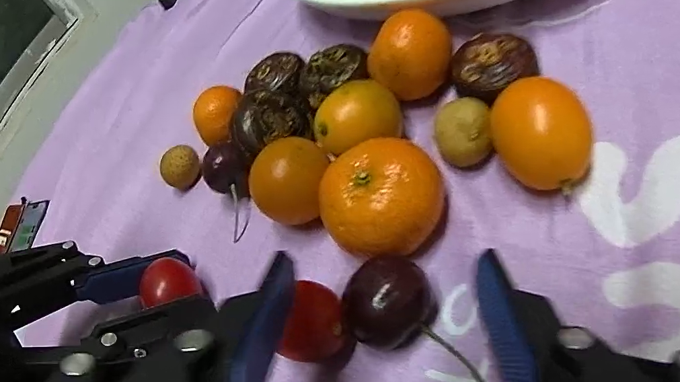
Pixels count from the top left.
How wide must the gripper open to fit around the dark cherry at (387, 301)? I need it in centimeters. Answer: 2.9
